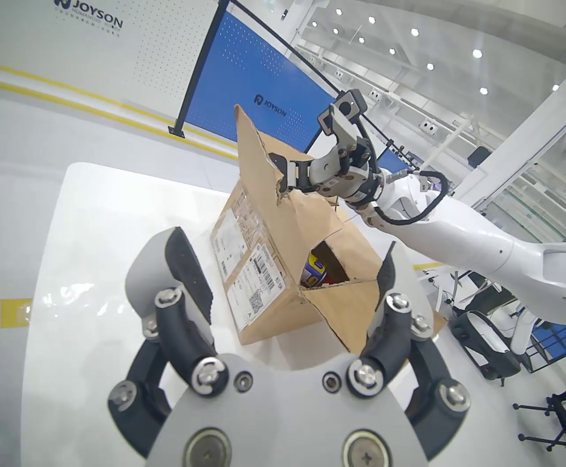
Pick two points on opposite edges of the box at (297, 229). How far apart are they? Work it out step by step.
Actual size ≈ 33.1 cm
Opposite edges: (217, 223), (361, 234)
Size in the image = √((361 − 217)² + (234 − 223)²) = 144 px
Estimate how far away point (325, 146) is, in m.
2.918
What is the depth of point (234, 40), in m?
1.619
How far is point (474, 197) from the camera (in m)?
4.863
